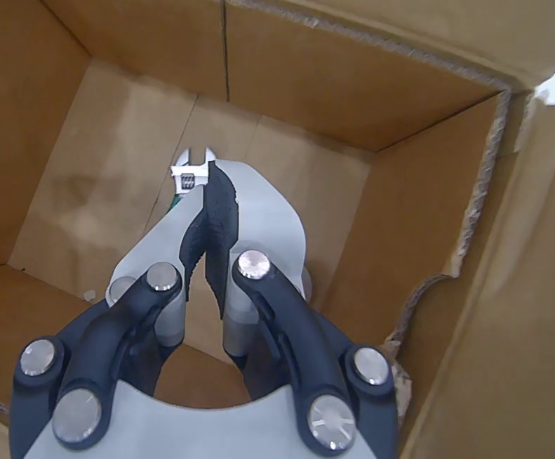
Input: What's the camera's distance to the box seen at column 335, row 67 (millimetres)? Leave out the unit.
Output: 196
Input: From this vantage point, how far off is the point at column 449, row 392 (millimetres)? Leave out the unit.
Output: 157
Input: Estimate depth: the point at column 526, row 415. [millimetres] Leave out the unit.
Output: 133
